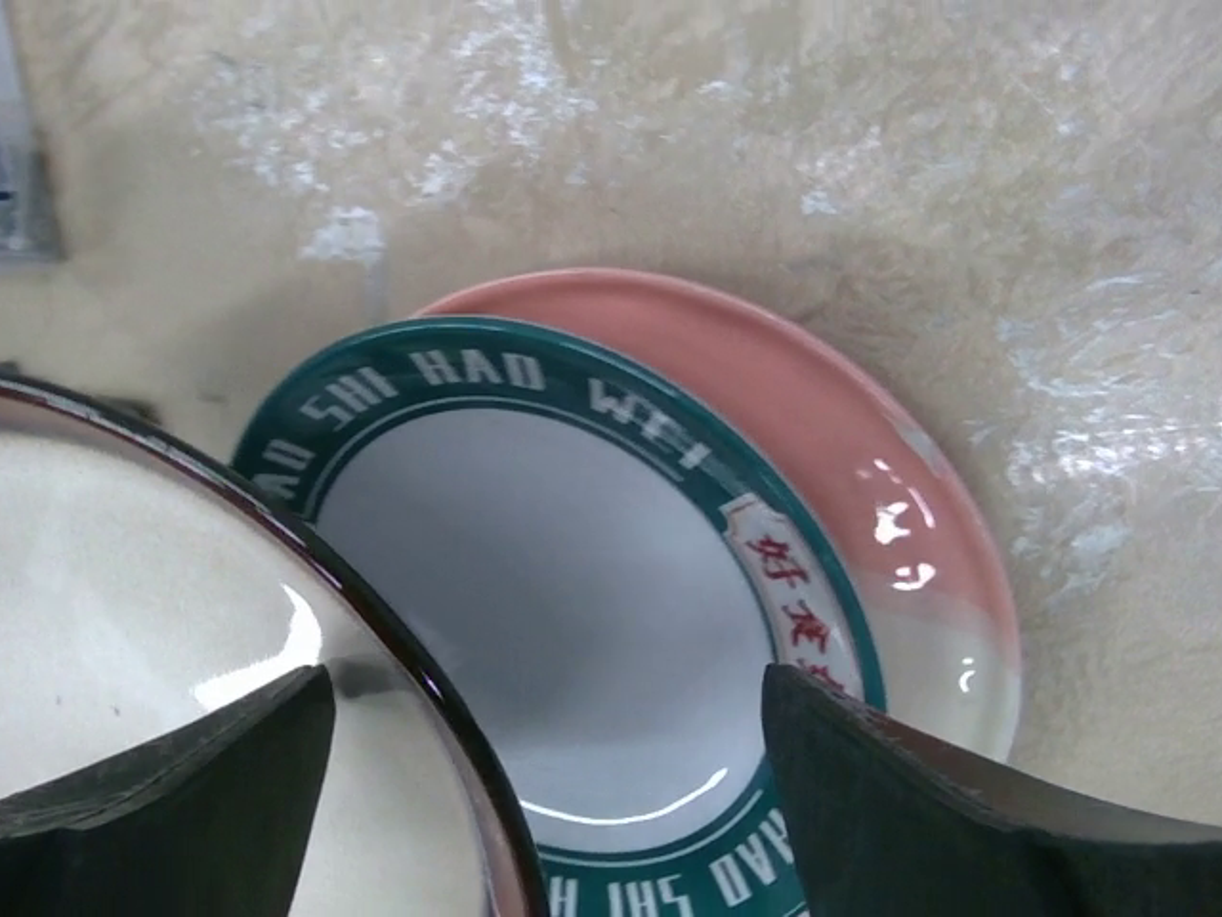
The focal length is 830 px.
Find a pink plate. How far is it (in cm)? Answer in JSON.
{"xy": [862, 463], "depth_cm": 18.5}
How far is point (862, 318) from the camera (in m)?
0.207
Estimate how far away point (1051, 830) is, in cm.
6.7
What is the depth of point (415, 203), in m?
0.244
